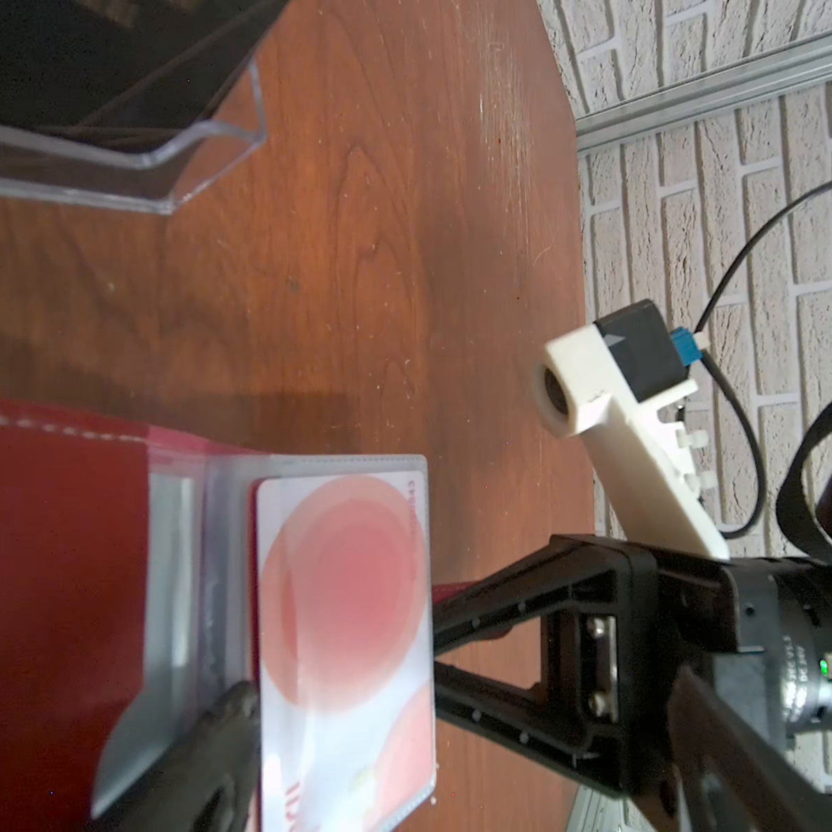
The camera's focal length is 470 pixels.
> Which side of the fingers is the card near (343, 760) on, and how far over (m)?
Left: 0.026 m.
> Looking at the wrist camera feed, what's the up/down separation between the card near (343, 760) and the gripper's pointing line (m)?
Down: 0.018 m.
> From where this photo was taken, how far away is the card near (343, 760) (m)?
0.101 m.
